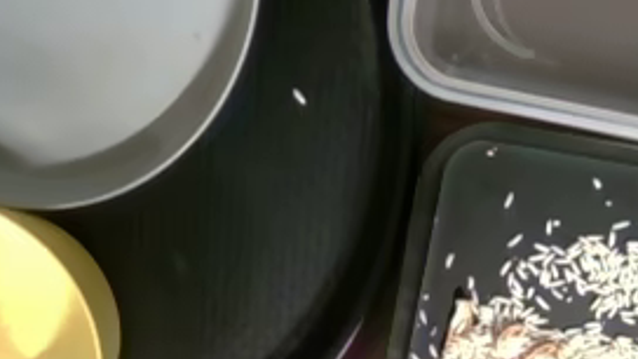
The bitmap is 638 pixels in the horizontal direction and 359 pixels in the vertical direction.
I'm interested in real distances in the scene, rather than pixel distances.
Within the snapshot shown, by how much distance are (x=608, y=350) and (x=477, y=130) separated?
0.336 feet

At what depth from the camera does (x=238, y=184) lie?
31.0 centimetres

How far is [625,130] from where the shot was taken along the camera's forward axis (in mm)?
264

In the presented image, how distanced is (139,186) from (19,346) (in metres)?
0.092

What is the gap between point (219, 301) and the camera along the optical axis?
31.8 cm

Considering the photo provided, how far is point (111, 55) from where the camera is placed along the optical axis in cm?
30.9

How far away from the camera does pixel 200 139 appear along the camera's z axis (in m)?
0.310

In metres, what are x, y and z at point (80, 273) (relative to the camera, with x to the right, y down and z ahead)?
(-0.094, 0.037, 0.303)

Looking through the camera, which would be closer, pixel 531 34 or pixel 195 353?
pixel 531 34

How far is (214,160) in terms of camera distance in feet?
1.018

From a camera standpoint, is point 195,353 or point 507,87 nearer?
point 507,87

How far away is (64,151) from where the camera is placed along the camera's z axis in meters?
0.318

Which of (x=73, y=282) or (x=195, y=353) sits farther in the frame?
(x=195, y=353)

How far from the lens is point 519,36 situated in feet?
0.935

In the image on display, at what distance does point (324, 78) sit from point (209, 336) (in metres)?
0.118

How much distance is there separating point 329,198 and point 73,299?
0.387ft

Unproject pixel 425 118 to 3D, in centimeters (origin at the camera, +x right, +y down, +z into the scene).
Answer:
(4.2, -2.3, 29.6)
